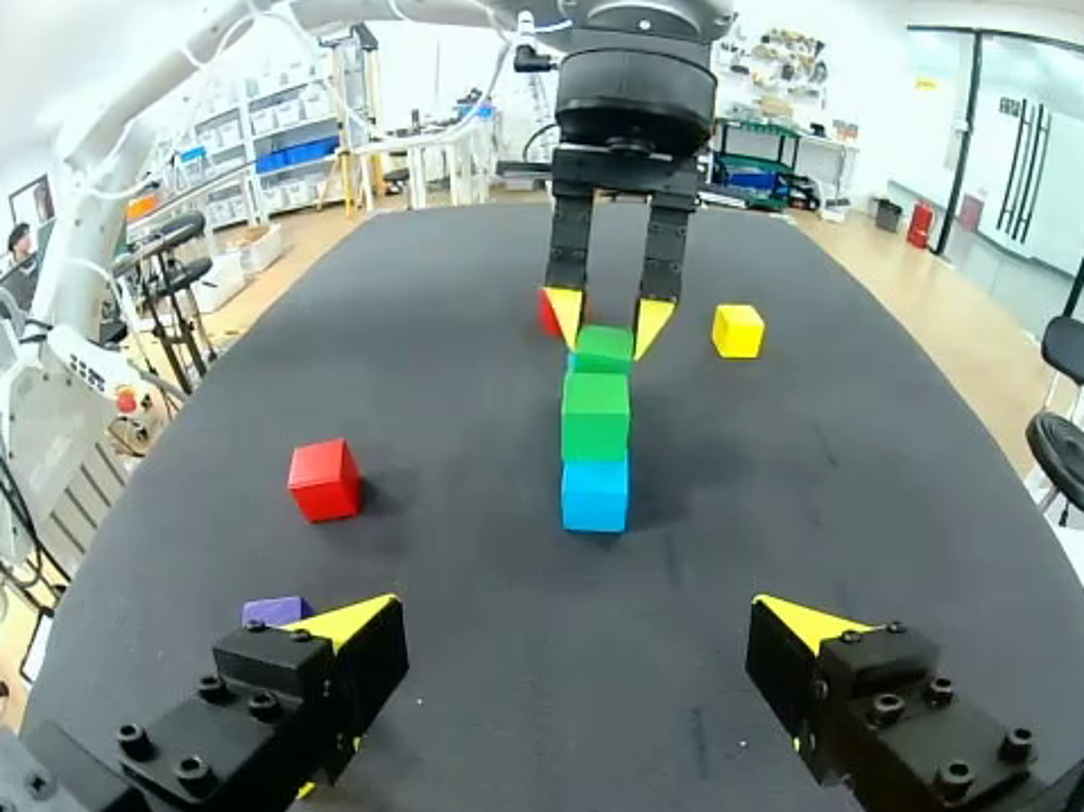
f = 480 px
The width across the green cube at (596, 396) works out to 0.029 m.
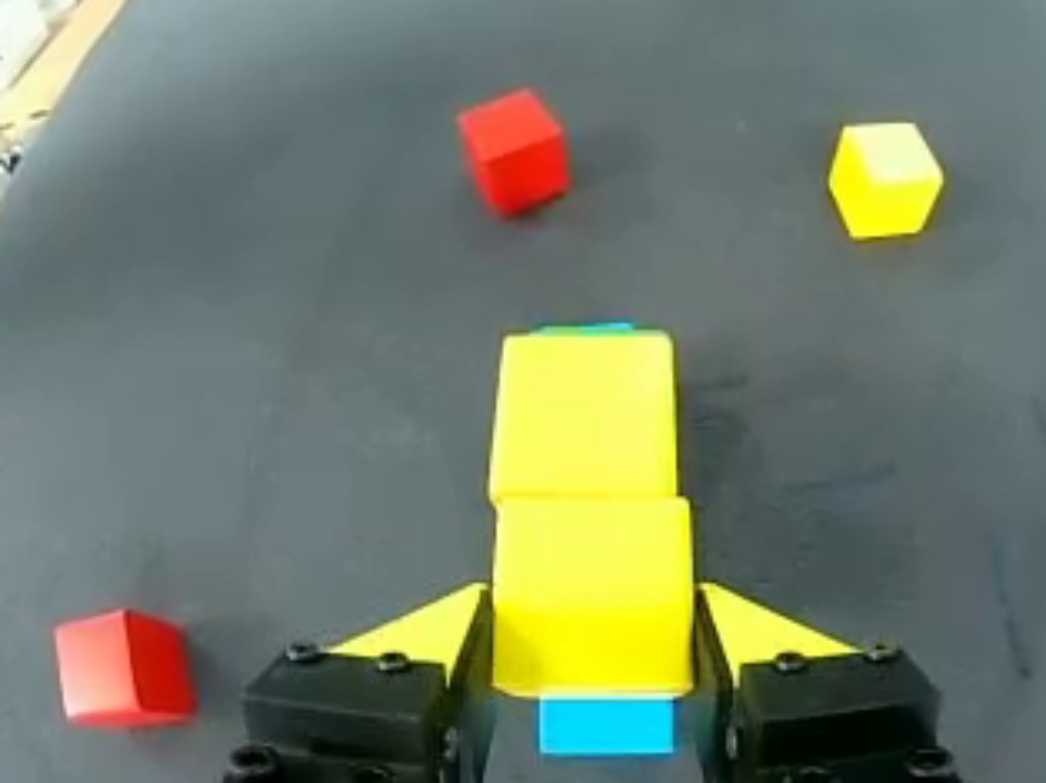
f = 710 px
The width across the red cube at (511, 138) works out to 0.033 m.
